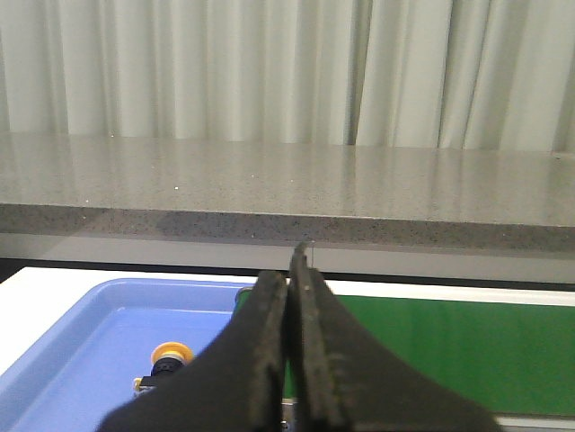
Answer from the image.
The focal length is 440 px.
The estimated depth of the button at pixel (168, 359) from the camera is 39.3 centimeters.
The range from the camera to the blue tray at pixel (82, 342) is 46.5 centimeters.
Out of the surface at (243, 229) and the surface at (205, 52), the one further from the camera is the surface at (205, 52).
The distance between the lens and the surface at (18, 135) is 122.2 centimeters.
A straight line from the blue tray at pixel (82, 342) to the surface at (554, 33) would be 120.4 centimeters long.
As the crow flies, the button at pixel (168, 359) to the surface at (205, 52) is 96.1 centimeters.
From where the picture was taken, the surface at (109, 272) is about 63.3 centimeters away.
